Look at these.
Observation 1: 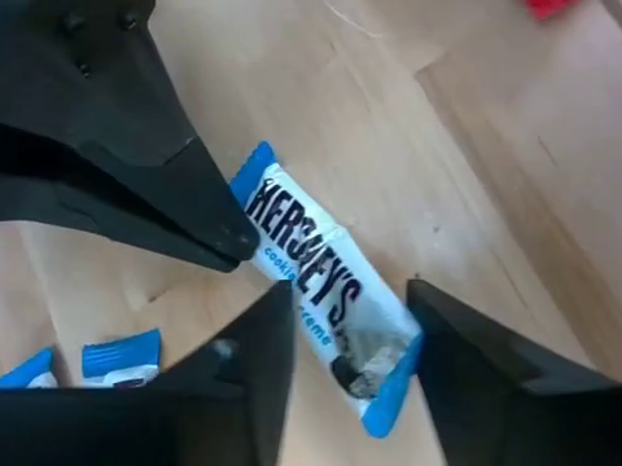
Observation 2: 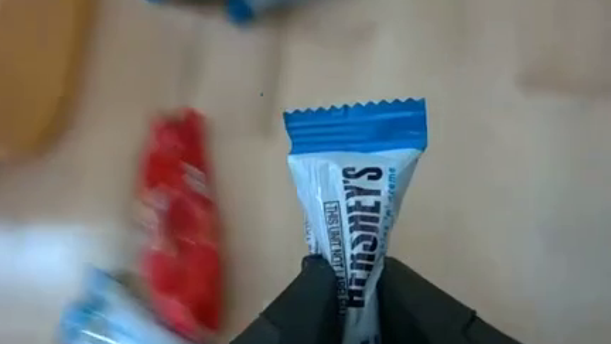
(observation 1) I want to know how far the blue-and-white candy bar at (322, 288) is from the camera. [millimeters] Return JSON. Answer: {"result_mm": 115}
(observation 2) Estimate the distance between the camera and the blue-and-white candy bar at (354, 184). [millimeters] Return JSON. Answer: {"result_mm": 100}
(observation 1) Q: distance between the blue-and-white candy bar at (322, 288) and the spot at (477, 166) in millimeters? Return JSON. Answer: {"result_mm": 52}
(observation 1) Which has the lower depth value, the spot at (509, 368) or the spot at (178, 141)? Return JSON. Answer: {"result": "spot at (509, 368)"}
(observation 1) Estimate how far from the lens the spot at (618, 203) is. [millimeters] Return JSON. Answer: {"result_mm": 94}
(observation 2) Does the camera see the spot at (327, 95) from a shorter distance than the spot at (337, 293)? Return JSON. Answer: {"result": false}
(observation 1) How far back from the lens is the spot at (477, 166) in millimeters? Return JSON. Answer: {"result_mm": 108}
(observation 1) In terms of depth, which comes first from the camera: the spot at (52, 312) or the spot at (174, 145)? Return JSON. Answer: {"result": "spot at (174, 145)"}
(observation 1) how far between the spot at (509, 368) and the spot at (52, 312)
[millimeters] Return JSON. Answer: {"result_mm": 187}
